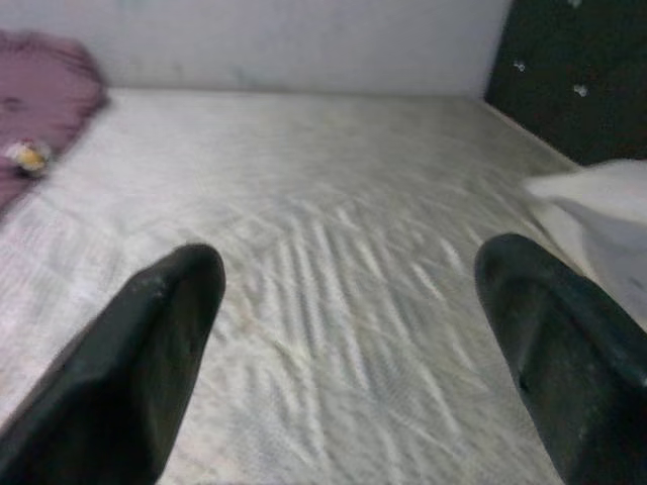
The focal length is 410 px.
Operator: Could you tell me how far apart point column 440, row 197 and point column 433, row 146 really are?
Robot: It's about 269 mm.
Operator: Could you tell me how far apart point column 55, row 149 and point column 437, row 431 really are?
Robot: It's about 897 mm.
Operator: Could you tell me how far apart point column 400, row 189 and point column 504, row 130 really are?
Robot: It's about 557 mm.
Operator: Is point column 400, row 189 in front of point column 437, row 431, as seen from the camera?
Robot: no
Operator: Compute the depth of point column 89, row 70 in camera coordinates.
Robot: 1148 mm.
Operator: depth check: point column 504, row 130 beyond point column 440, row 197?
Robot: yes
Operator: Would point column 55, row 149 be more than 400 mm from the camera in this shot?
Robot: yes
